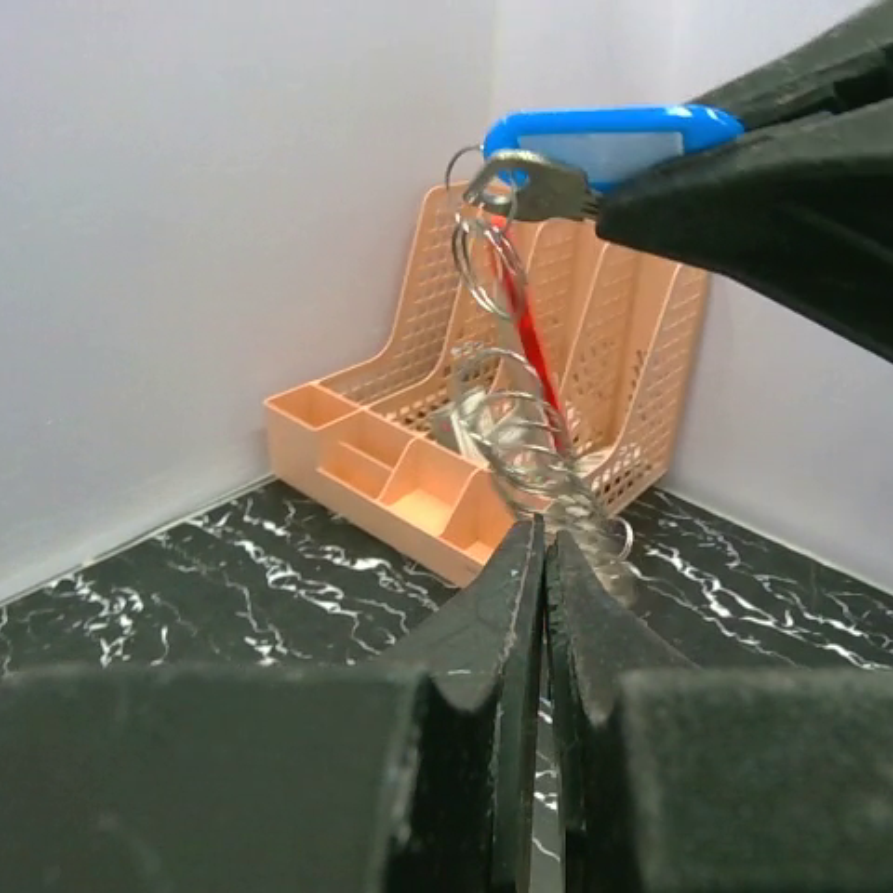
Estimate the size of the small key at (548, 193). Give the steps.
Physical size ~ 2.3 cm
Opposite edges: (479, 172), (597, 208)
Size in the image = sqrt((597 - 479)**2 + (208 - 172)**2) = 123 px
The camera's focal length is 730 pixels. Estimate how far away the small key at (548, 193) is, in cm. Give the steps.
Depth = focal length * physical size / size in the image = 730 * 2.3 / 123 = 13.7 cm
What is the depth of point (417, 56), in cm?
75.4
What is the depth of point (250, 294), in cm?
71.2
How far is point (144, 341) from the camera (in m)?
0.65
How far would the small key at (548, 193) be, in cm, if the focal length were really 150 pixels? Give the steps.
Depth = focal length * physical size / size in the image = 150 * 2.3 / 123 = 2.8 cm
